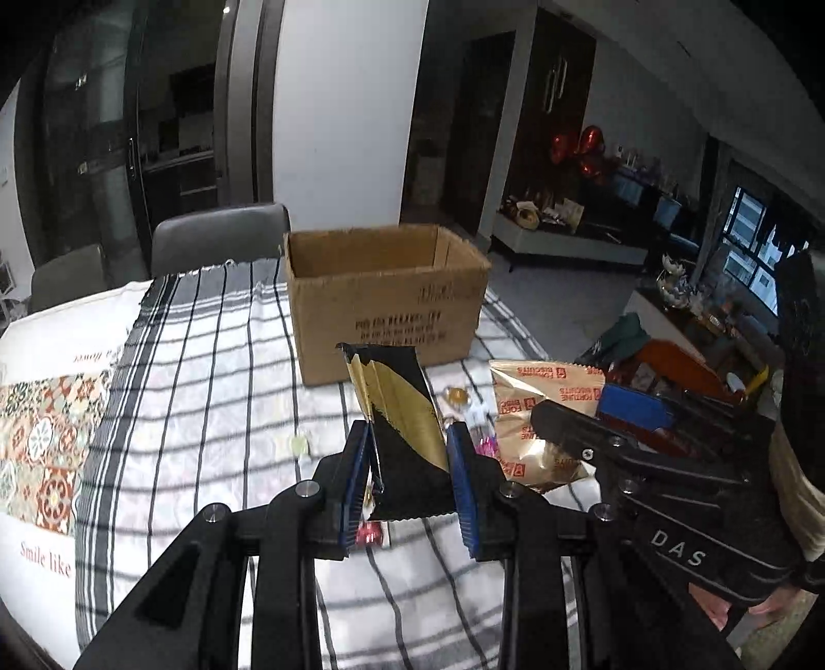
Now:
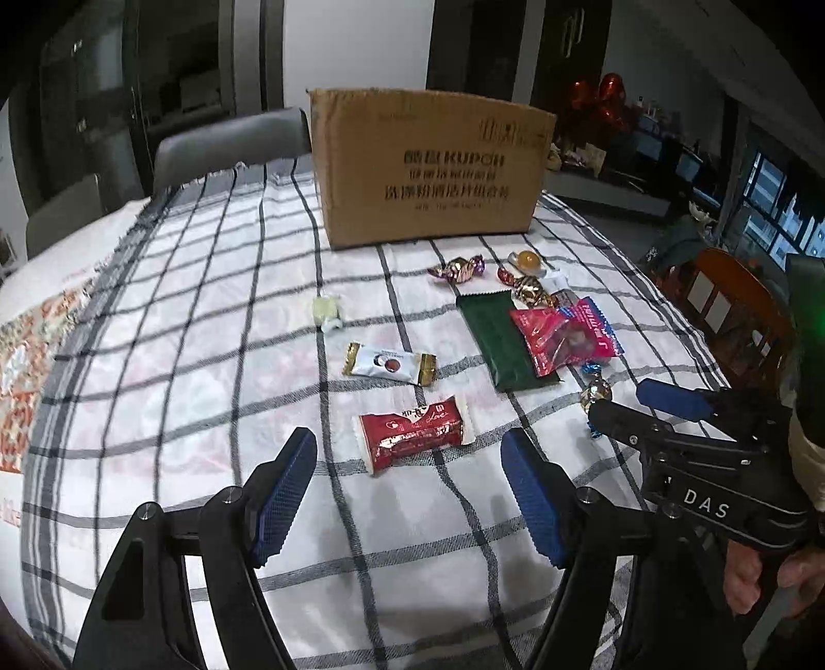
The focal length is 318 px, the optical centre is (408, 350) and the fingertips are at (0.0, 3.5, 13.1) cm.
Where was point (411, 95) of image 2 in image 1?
[359, 279]
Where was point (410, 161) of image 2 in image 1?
[360, 328]
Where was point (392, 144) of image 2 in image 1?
[345, 317]
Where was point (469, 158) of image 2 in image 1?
[409, 318]
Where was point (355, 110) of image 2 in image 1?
[314, 294]
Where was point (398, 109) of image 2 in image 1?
[348, 290]
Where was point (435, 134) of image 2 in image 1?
[380, 304]
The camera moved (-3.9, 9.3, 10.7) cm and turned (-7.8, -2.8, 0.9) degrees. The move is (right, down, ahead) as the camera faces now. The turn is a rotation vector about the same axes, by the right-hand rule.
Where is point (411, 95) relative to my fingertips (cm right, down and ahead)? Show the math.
Same point in image 1: (359, 279)
Lens distortion: too large to triangulate
Depth by eye ~ 19.5 cm
Right of the camera ~ 0.2 cm
Down from the camera ~ -20.7 cm
From the fingertips = (right, down, depth) - fingertips = (0.2, -20.7, 19.5) - (0.0, 3.5, 13.1) = (0.2, -24.2, 6.4) cm
Between the fingers? no
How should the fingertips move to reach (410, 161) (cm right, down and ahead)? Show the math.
Same point in image 1: (360, 328)
Lens distortion: too large to triangulate
Depth by eye ~ 24.4 cm
Right of the camera ~ 0.1 cm
Down from the camera ~ -16.7 cm
From the fingertips = (right, down, depth) - fingertips = (0.1, -16.7, 24.4) - (0.0, 3.5, 13.1) = (0.1, -20.2, 11.3) cm
Between the fingers? no
